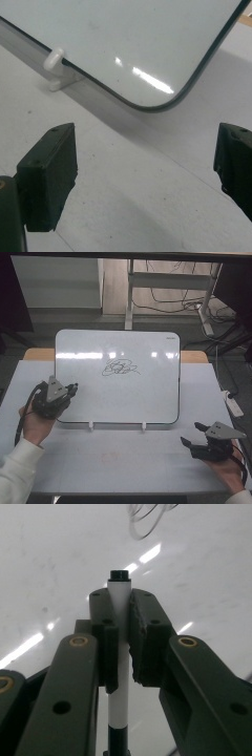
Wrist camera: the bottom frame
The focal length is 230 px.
- distance camera to the surface at (180, 521): 19.7 centimeters.
- spatial distance the scribble at pixel (150, 515) to the surface at (180, 521): 2.6 centimeters.
- Distance (the surface at (171, 674), the board at pixel (224, 567)): 15.5 centimeters.
- the board at pixel (224, 567) depth: 20.3 centimeters.
- sensor-to-scribble at pixel (150, 515) distance: 19.1 centimeters.
- straight-line distance the surface at (152, 673) to the surface at (155, 712): 9.5 centimeters.
- deeper object, the surface at (41, 667) vs the surface at (152, 673): The surface at (41, 667).
- the surface at (159, 618) z-depth: 9.0 centimeters.
